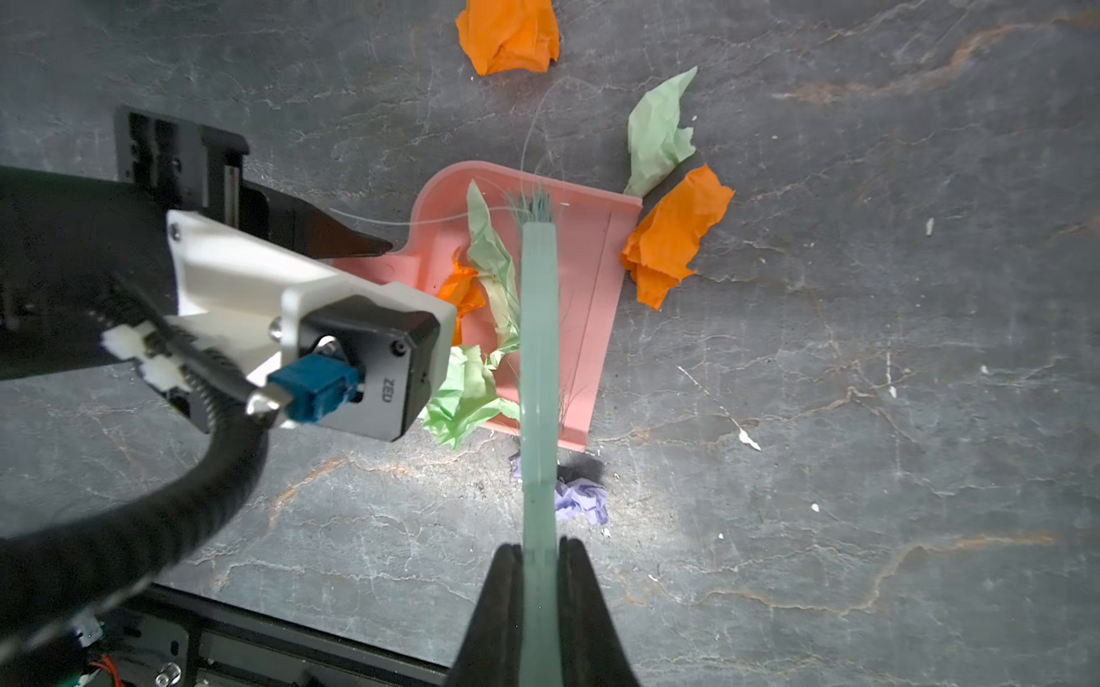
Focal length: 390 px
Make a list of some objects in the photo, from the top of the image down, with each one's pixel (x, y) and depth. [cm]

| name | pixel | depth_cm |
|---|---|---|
| orange crumpled paper | [497, 36] | 22.4 |
| green crumpled paper | [656, 145] | 21.7 |
| green crumpled paper | [486, 253] | 22.8 |
| orange crumpled paper | [657, 255] | 21.9 |
| purple crumpled paper | [580, 496] | 23.5 |

